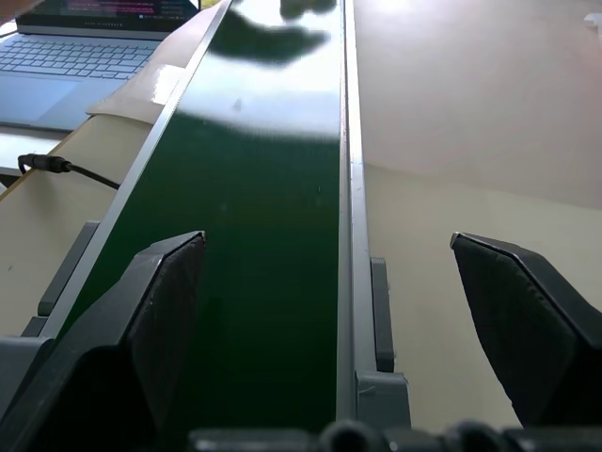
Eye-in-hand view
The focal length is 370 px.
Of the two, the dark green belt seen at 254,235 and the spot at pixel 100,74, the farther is the spot at pixel 100,74.
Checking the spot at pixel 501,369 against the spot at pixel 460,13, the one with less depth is the spot at pixel 501,369.
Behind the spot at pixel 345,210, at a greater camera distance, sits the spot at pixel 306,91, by 49 millimeters.
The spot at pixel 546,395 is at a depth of 67 millimeters.
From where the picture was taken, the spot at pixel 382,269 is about 112 millimeters away.
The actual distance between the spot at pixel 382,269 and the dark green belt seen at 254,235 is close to 44 millimeters.
